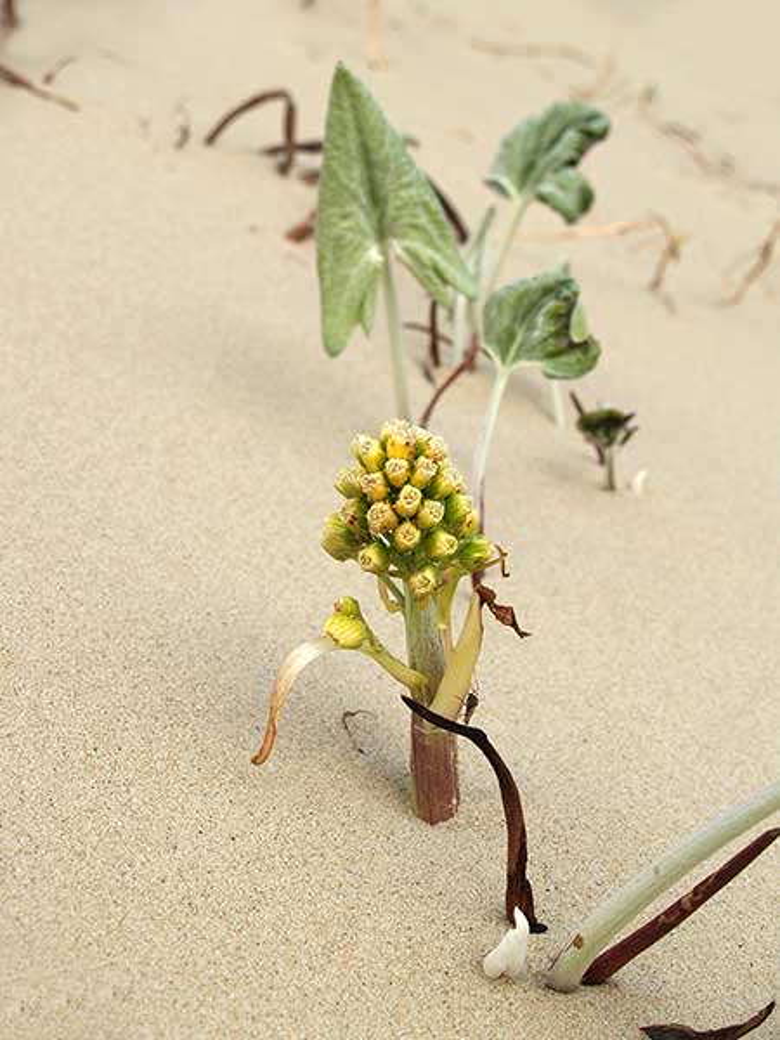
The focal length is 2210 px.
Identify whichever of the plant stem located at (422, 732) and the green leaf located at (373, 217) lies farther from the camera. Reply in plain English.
Looks like the green leaf.
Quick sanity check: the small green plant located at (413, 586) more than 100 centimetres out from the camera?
No.
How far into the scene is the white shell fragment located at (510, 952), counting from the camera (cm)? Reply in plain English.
Estimated at 52.0 centimetres.
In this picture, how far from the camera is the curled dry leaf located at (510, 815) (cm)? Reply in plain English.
The depth is 52.8 centimetres.
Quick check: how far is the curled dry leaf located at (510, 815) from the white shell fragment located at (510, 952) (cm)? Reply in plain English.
Best guess: 3.2 centimetres.
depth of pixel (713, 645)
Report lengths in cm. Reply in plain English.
70.2 centimetres.
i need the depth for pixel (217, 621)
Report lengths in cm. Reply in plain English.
I'd say 63.4 centimetres.
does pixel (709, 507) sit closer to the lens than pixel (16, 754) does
No.
